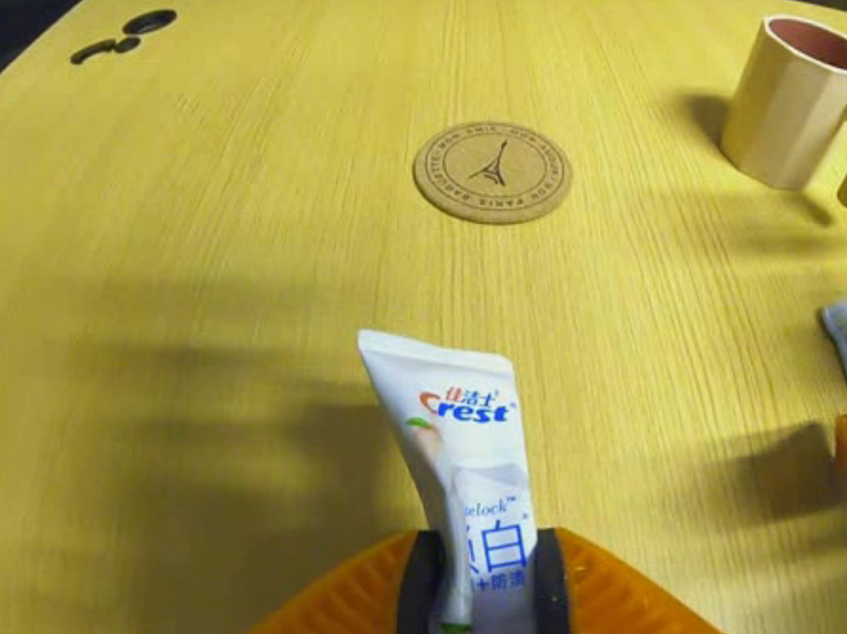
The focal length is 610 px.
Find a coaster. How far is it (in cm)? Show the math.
Pixel: (494, 173)
Edges: (413, 173), (570, 173)
Span in pixels = 570 − 413 = 157 px
Real span ≈ 9.0 cm
Depth = focal length × real span / span in pixels = 610 × 9.0 / 157 = 35.0 cm
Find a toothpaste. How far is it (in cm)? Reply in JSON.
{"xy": [471, 526], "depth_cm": 12.1}
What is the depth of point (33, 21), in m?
0.444
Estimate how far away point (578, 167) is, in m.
0.353
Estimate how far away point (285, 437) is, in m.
0.227
